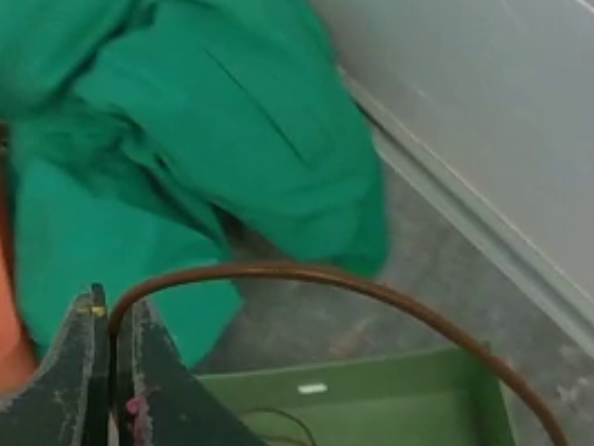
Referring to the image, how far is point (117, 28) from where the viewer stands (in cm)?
49.0

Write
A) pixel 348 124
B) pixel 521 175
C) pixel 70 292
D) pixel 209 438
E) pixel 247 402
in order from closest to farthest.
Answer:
1. pixel 209 438
2. pixel 70 292
3. pixel 247 402
4. pixel 348 124
5. pixel 521 175

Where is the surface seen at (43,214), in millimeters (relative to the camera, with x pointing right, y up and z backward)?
(-136, 5, -458)

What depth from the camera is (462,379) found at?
0.510 metres

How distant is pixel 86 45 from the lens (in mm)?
494

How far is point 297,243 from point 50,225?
0.148m

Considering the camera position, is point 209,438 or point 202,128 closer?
point 209,438

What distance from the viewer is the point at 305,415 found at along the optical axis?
0.515 meters

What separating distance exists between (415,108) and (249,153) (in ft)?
0.606

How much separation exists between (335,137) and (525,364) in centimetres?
17.0

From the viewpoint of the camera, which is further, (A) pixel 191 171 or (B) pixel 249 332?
(B) pixel 249 332

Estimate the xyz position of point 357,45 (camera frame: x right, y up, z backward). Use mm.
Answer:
(42, 128, -648)

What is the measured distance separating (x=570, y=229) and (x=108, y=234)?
28.1 cm

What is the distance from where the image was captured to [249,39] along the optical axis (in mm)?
480

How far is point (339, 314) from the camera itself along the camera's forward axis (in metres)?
0.551

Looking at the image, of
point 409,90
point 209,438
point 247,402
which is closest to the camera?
point 209,438

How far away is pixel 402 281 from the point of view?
56.4cm

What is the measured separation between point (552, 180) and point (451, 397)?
5.58 inches

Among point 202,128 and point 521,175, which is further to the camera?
point 521,175

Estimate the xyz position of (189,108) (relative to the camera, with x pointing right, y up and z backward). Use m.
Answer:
(-0.058, 0.061, -0.468)

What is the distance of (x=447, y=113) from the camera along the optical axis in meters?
0.604

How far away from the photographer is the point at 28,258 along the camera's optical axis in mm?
477

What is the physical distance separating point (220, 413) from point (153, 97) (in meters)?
0.387
